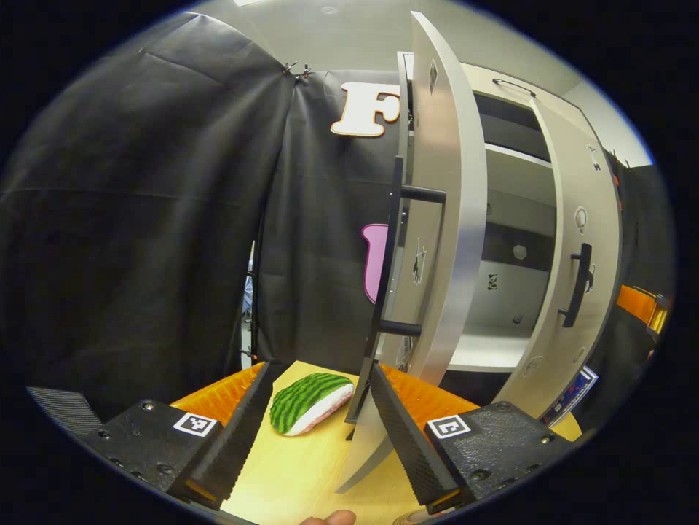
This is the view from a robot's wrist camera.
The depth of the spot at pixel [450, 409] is 8 centimeters.
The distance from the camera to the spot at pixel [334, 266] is 72 centimeters.
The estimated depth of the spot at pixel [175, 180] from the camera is 34 centimeters.
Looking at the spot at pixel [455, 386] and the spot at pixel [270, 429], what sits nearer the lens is the spot at pixel [270, 429].
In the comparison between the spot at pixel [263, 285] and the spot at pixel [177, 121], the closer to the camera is the spot at pixel [177, 121].
